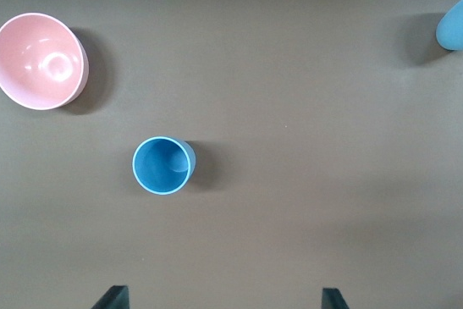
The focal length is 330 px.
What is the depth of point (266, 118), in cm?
53.2
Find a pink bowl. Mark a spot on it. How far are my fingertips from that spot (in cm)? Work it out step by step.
Where the fingertips would meet: at (228, 295), depth ≈ 16.4 cm
Pink bowl: at (38, 58), depth ≈ 50.8 cm
Ahead = object depth - fingertip depth = 50.8 - 16.4 = 34.4 cm
Right of the fingertips ≈ -32.0 cm
Down from the fingertips ≈ -24.4 cm
Total distance = √(ahead² + right² + down²) = √(34.4² + (-32.0)² + (-24.4)²) = 52.9 cm
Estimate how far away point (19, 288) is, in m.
0.589
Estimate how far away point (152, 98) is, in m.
0.530
